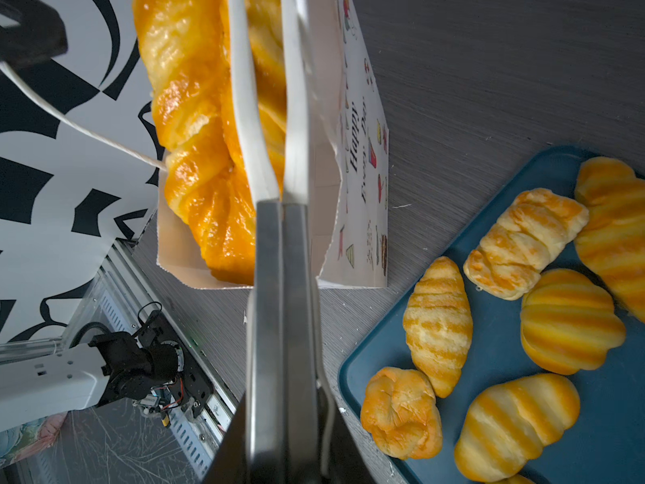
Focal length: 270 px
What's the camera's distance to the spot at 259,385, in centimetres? Close to 6 cm.
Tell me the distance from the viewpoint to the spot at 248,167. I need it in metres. I'd estimate 0.07 m.
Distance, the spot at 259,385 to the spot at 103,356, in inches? Around 16 in.
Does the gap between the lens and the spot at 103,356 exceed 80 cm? No
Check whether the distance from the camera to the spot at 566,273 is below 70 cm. Yes
